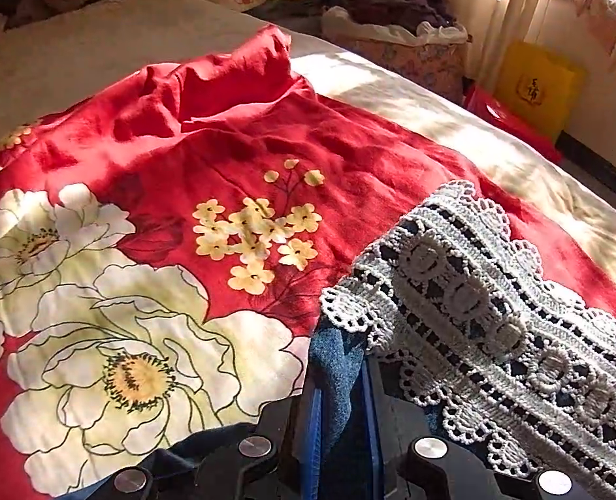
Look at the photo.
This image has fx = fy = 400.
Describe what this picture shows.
A black and blue gripper is at a denim item with white crochet-style lace trim, which lies with a red floral cloth on a pale, sunlit surface that looks like a bed.

Do you think the surface at <157, 416> or the bed at pixel <406, 100> is closer to the camera?
surface at <157, 416>

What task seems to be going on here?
The gripper seems to be handling or folding a piece of denim with lace trim.

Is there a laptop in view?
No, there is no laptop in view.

